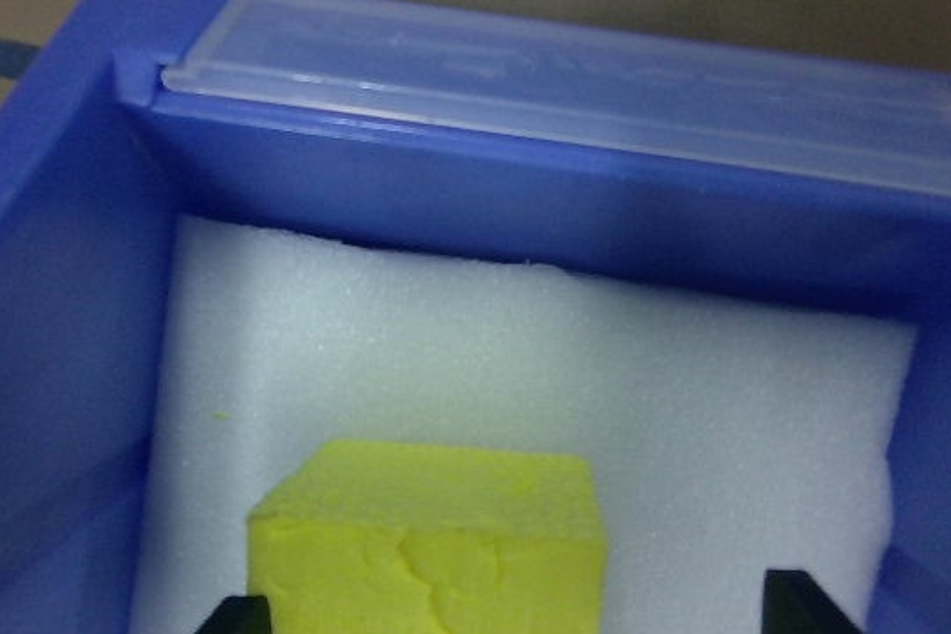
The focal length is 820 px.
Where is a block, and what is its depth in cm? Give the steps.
Position in the image: (427, 576)
Edge pixels: (250, 580), (603, 580)
Apparent size = 603 - 250 = 353 px
Real size ≈ 5.7 cm
Depth = focal length * real size / apparent size = 820 * 5.7 / 353 = 13.2 cm
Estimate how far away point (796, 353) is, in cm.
18.6
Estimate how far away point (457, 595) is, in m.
0.133
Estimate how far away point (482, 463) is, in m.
0.177
